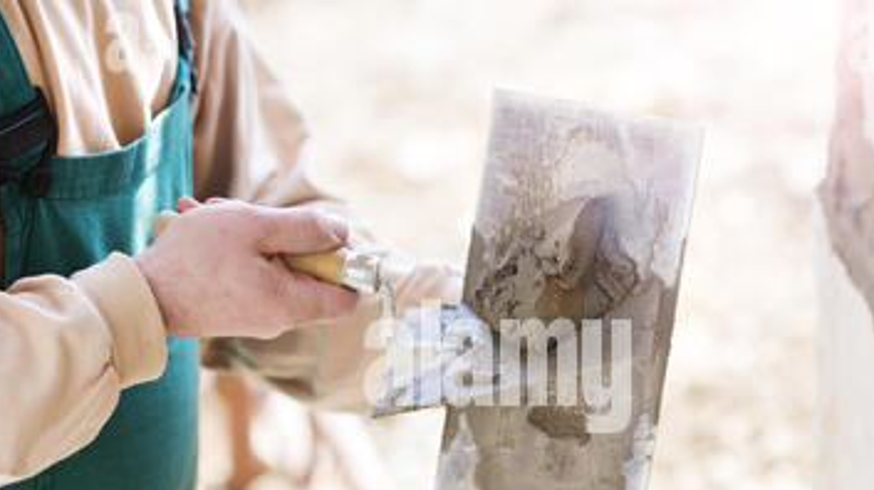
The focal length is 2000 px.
I want to know how far the trowel handle is from the camera. Use metres.
The trowel handle sits about 1.19 m away.

Tell me if the spot at <112, 466> is beyond 2 m from the camera. Write 1 for yes and 0 for no.
0

In this picture, how far from the camera is the spot at <303, 263>, in metres?
1.19 m from the camera.

